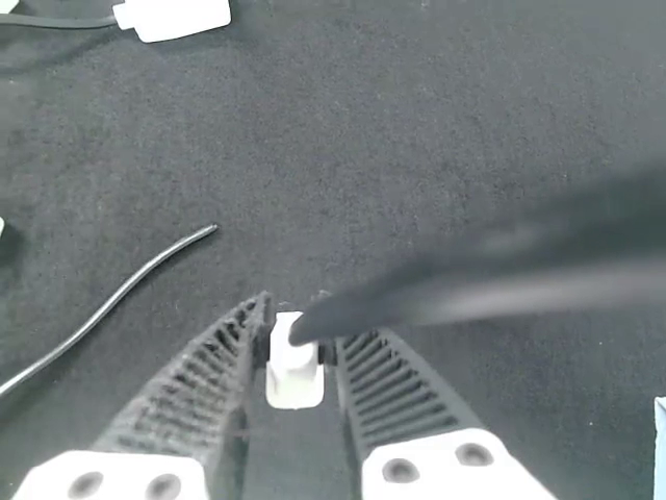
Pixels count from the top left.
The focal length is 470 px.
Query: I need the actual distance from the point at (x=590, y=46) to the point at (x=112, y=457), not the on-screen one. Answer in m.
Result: 0.317 metres
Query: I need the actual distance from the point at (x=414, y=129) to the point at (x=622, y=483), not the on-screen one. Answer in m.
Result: 0.198 metres
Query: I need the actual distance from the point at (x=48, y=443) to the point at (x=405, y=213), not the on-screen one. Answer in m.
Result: 0.189 metres
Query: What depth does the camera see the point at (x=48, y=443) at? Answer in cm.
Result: 19.7 centimetres
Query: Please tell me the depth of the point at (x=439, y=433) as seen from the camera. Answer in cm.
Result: 8.2 centimetres
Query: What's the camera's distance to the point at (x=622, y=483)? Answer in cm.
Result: 21.9 centimetres
